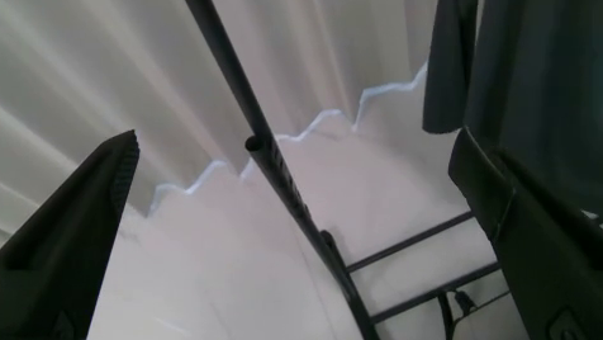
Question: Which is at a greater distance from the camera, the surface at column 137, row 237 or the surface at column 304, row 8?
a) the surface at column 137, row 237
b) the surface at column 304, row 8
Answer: a

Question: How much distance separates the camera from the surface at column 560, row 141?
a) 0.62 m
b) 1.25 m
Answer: a

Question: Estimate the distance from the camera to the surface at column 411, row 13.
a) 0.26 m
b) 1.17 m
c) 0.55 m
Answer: b

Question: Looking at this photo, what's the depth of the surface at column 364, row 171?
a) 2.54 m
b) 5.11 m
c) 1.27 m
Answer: c

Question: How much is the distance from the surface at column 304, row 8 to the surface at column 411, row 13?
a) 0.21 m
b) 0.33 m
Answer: b

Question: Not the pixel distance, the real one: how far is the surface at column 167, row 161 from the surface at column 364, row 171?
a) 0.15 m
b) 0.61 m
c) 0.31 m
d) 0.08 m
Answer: b

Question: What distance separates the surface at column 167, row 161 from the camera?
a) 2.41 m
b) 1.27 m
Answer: b

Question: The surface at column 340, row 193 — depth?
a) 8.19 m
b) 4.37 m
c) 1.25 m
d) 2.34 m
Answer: c

